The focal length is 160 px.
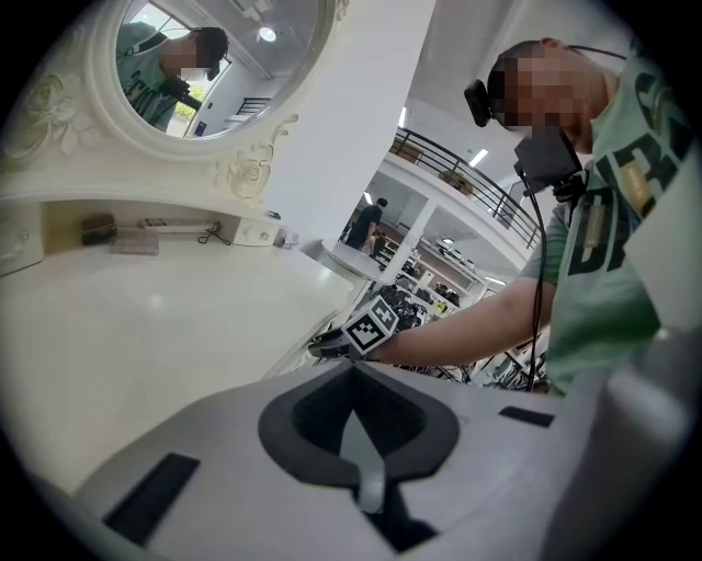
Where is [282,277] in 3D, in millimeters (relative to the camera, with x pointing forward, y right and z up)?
(382, -173, 4)

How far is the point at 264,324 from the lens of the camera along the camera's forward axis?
224 mm

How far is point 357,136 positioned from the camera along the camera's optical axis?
0.805m

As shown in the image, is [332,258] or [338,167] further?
[332,258]

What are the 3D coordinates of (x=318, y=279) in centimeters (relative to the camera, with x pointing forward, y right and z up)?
(49.3, -10.7, -0.2)

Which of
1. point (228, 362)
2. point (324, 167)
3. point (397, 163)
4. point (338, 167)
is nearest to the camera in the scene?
point (228, 362)

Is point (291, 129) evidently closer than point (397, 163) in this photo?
Yes

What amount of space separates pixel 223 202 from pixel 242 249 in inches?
5.18

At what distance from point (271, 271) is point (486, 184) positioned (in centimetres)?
517.4

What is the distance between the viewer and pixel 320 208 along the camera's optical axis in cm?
98.7

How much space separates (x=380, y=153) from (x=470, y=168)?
11.578 ft

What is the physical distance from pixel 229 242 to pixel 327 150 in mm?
625

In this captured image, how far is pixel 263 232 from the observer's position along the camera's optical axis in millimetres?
439

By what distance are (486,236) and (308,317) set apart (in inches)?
170.75

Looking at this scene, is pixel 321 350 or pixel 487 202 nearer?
pixel 321 350

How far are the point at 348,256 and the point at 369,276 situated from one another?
11.24 inches

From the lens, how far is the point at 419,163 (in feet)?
11.122

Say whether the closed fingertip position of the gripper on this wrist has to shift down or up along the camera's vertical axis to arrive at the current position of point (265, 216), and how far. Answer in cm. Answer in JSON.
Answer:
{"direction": "up", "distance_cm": 23.7}

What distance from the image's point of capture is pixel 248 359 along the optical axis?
16.0 centimetres

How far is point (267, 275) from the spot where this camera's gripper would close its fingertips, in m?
0.321

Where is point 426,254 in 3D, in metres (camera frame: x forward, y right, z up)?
(4.425, 2.021, 0.696)

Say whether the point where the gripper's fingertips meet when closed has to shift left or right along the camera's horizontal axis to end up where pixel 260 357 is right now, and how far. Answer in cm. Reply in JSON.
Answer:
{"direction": "left", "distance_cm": 11.9}

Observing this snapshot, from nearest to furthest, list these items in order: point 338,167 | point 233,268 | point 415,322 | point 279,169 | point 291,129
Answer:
point 233,268
point 291,129
point 279,169
point 338,167
point 415,322

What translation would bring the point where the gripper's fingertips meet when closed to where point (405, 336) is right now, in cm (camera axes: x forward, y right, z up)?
(19.3, 9.0, -5.8)

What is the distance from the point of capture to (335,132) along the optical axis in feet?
1.999

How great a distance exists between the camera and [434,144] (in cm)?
317.9

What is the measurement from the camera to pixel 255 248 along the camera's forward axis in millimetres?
434
